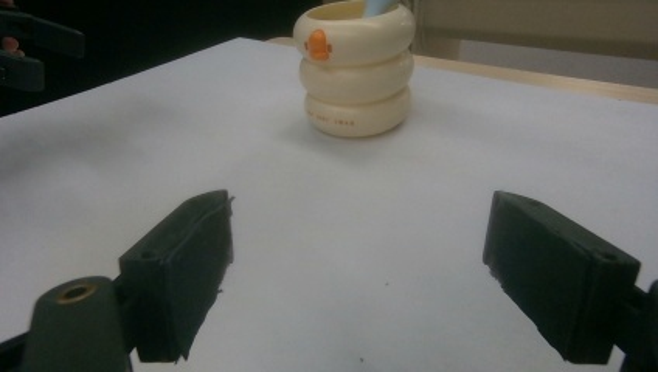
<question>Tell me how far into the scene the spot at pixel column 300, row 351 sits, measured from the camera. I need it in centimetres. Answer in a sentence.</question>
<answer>The spot at pixel column 300, row 351 has a depth from the camera of 16.1 cm.</answer>
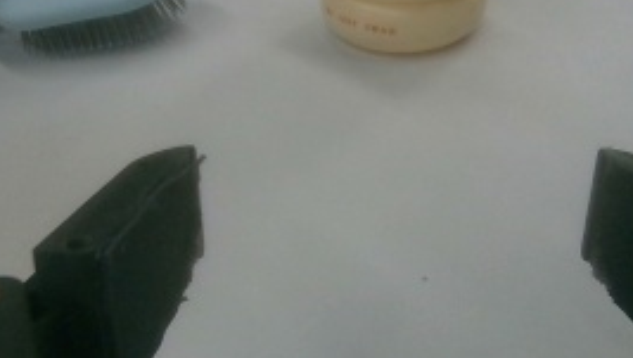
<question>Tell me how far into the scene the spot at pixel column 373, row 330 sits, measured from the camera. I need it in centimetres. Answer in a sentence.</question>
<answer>The spot at pixel column 373, row 330 has a depth from the camera of 17.6 cm.</answer>
